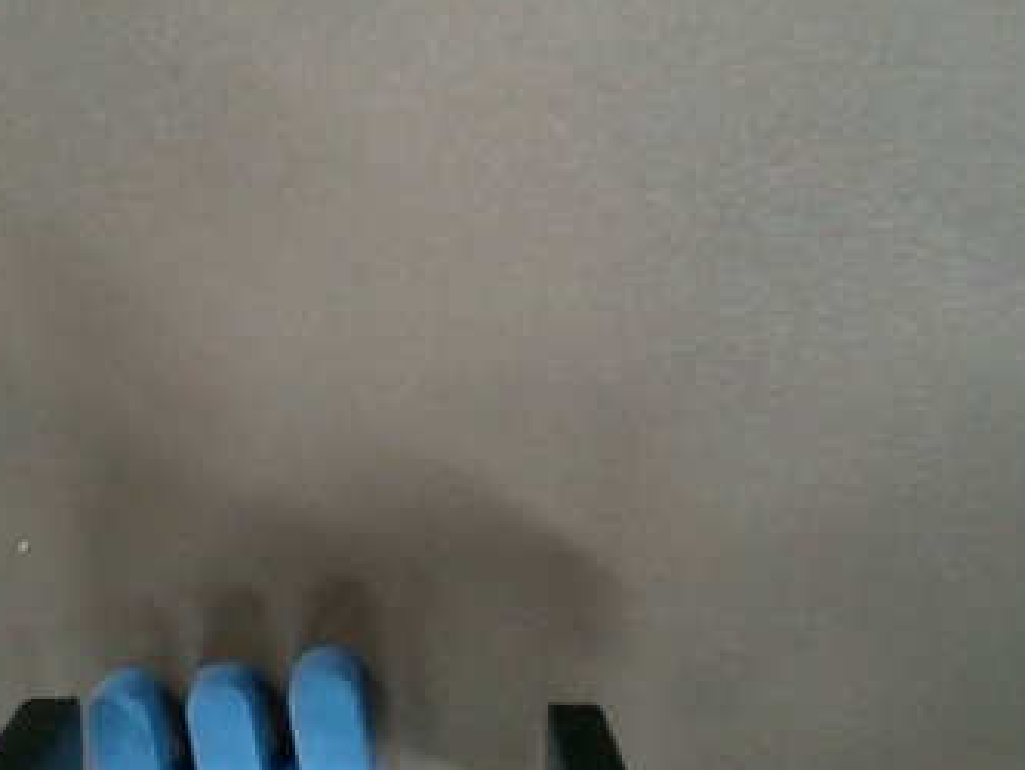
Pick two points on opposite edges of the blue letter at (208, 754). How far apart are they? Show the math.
Physical size ≈ 3.7 cm
Endpoints: (92, 767), (371, 736)
Apparent size = √((371 − 92)² + (767 − 736)²) = 281 px
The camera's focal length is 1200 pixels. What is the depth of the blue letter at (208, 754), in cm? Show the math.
Distance = focal length × physical size / apparent size = 1200 × 3.7 / 281 = 15.8 cm
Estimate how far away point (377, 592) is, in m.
0.160
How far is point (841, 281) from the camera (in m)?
0.150
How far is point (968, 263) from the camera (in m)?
0.149
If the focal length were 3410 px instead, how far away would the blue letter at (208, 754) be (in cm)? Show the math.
Distance = focal length × physical size / apparent size = 3410 × 3.7 / 281 = 44.9 cm
